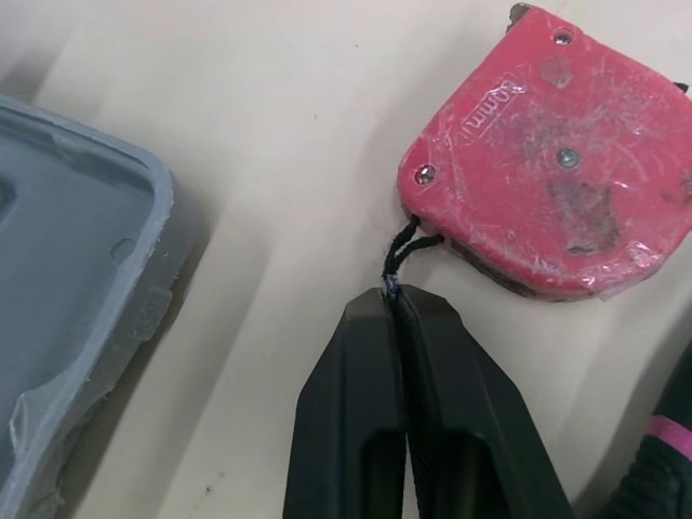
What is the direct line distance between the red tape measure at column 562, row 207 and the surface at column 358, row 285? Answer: Roughly 2.1 in
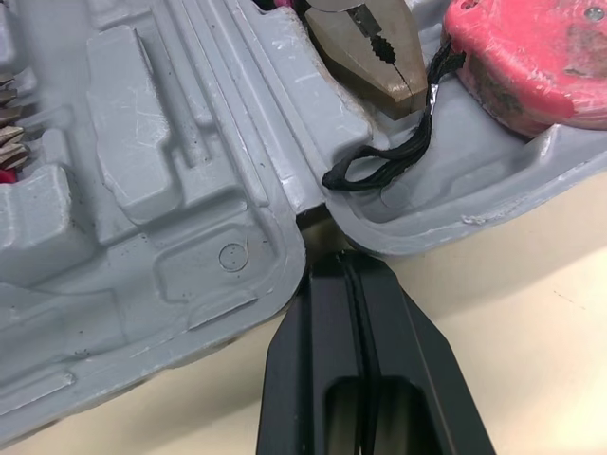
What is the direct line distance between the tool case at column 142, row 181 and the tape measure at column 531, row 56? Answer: Roughly 4.0 in
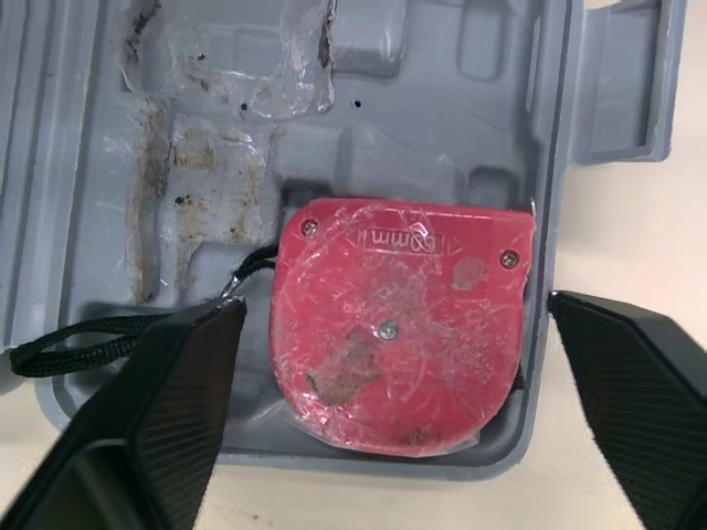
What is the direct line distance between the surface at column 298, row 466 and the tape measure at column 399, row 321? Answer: Roughly 1.9 in
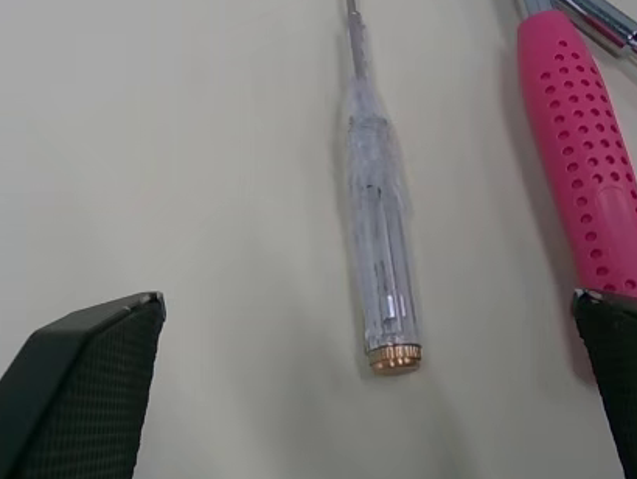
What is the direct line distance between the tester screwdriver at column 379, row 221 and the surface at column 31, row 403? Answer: Roughly 4.0 in
